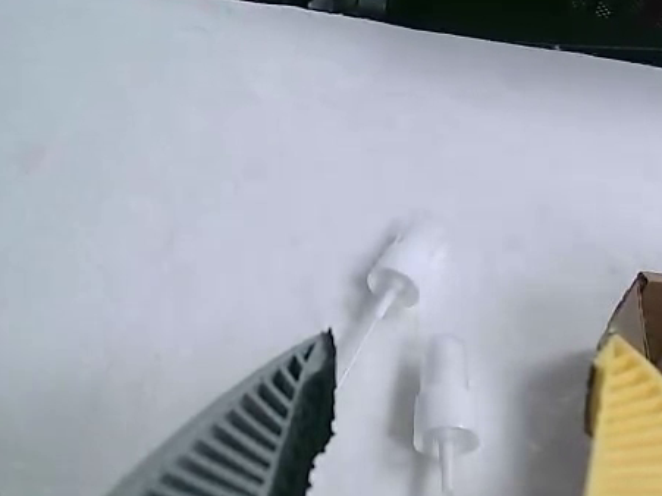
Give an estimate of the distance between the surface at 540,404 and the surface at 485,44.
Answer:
0.220 m
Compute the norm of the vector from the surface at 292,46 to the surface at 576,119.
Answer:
0.155 m
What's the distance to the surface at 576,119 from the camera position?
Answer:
0.332 m
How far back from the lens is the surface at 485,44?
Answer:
0.375 m
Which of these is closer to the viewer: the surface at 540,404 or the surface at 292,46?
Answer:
the surface at 540,404
